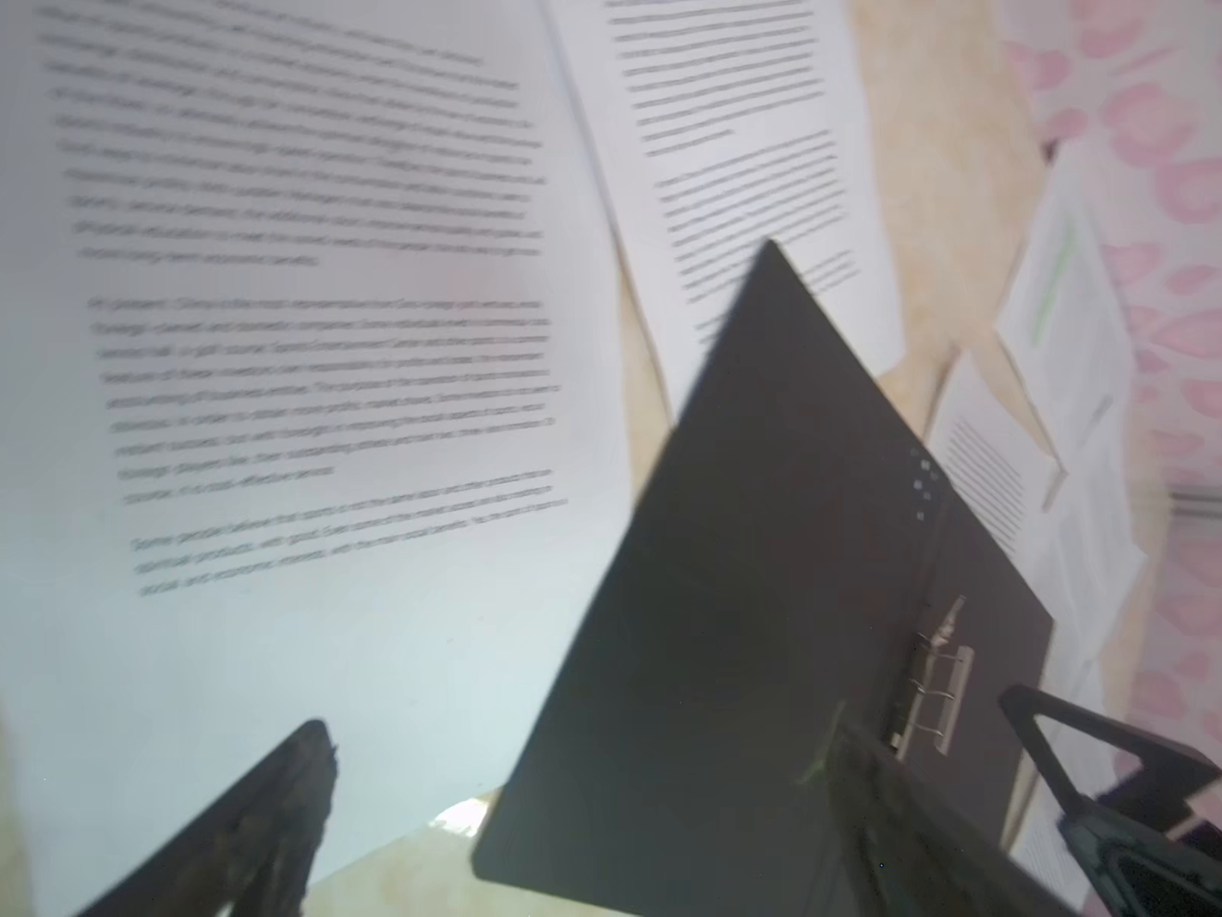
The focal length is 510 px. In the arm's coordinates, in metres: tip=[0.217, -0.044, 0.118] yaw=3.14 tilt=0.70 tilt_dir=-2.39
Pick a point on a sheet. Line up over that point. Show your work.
Sheet: pixel (250, 231)
Going straight down, the gripper lands at: (413, 607)
Error right in the picture ≈ -0.049 m
Error up in the picture ≈ 0.116 m
Picture right, in the arm's axes = (cos(yaw), sin(yaw)) = (cos(3.14), sin(3.14)) = (-1.000, 0.002)
Picture up, in the arm's axes = (-sin(yaw), cos(yaw)) = (-0.002, -1.000)
Move = error right · picture right + error up · picture up = -0.049 · (-1.000, 0.002) + 0.116 · (-0.002, -1.000) = (0.049, -0.116) m
Target = tip + move = (0.217, -0.044) + (0.049, -0.116) = (0.266, -0.160) m
Length of the move = √(0.049² + (-0.116)²) = 0.126 m
Lined up before moving (within 0.02 m)? 0.126 ≥ 0.02, so no
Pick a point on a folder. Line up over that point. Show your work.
Folder: pixel (804, 581)
Going straight down, the gripper lands at: (413, 607)
Error right in the picture ≈ 0.219 m
Error up in the picture ≈ -0.018 m (measured parallel to the ground, though from here the point appears above the landing spot)
Picture right, in the arm's axes = (cos(yaw), sin(yaw)) = (cos(3.14), sin(3.14)) = (-1.000, 0.002)
Picture up, in the arm's axes = (-sin(yaw), cos(yaw)) = (-0.002, -1.000)
Move = error right · picture right + error up · picture up = 0.219 · (-1.000, 0.002) + (-0.018) · (-0.002, -1.000) = (-0.219, 0.018) m
Target = tip + move = (0.217, -0.044) + (-0.219, 0.018) = (-0.002, -0.026) m
Length of the move = √((-0.219)² + 0.018²) = 0.220 m
Lined up before moving (within 0.02 m)? 0.220 ≥ 0.02, so no
